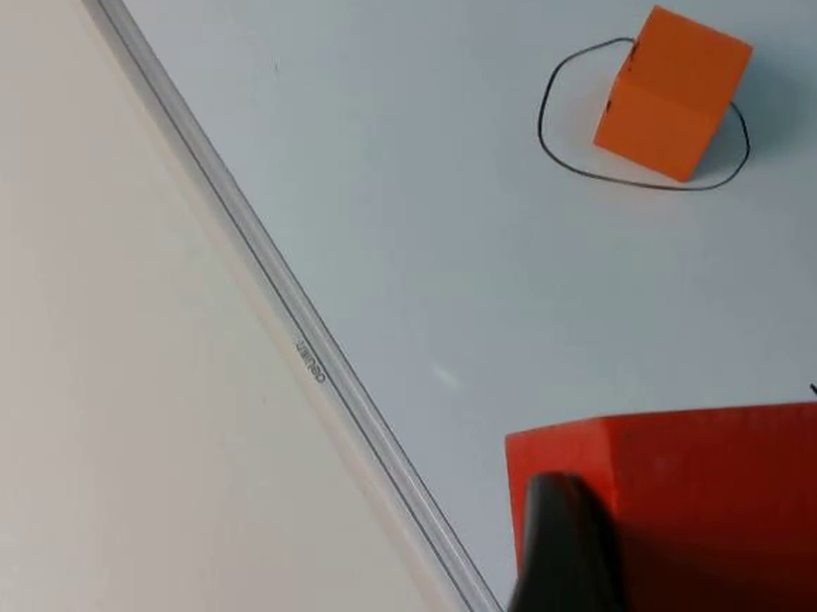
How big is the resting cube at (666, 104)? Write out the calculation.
Physical size: about 7.0 cm
Edges: (641, 164), (701, 24)
Size in pixels = sqrt((701 - 641)^2 + (164 - 24)^2) = 152 px
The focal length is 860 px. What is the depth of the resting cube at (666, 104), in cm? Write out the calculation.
Distance from the camera = focal length * physical size / size in pixels = 860 * 7.0 / 152 = 39.6 cm
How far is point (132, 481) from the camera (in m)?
0.362
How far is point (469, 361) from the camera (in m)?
0.391
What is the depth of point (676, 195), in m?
0.434
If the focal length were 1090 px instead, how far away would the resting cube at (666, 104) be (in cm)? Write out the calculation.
Distance from the camera = focal length * physical size / size in pixels = 1090 * 7.0 / 152 = 50.2 cm
